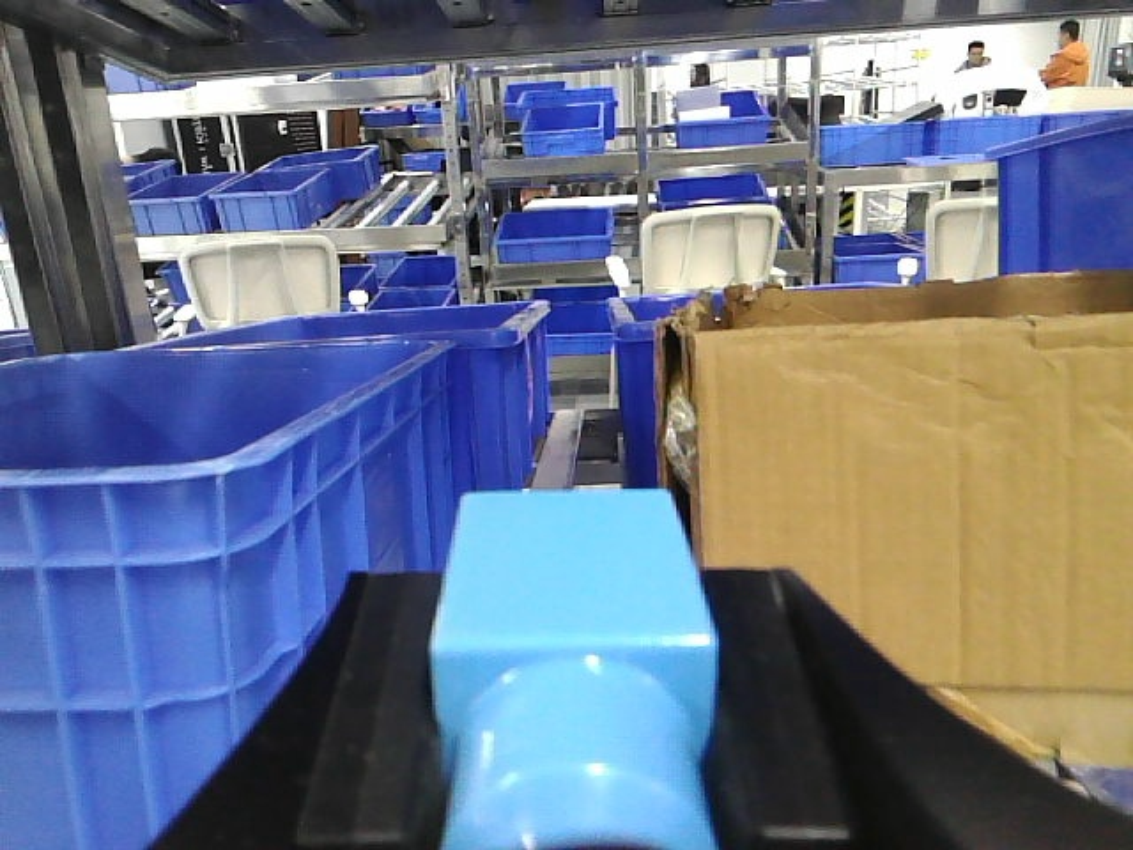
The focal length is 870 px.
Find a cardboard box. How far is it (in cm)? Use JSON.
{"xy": [917, 447], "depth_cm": 36.4}
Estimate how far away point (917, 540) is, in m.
0.370
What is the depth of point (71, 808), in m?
0.308
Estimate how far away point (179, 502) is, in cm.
28.3
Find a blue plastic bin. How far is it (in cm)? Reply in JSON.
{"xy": [183, 535], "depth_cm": 28.6}
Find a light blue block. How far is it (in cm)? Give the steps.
Location: (576, 636)
Opposite edges: (432, 670), (716, 670)
Size in the image = 716 - 432 = 284 px
True size ~ 2.8 cm
Depth = focal length * true size / size in the image = 870 * 2.8 / 284 = 8.6 cm
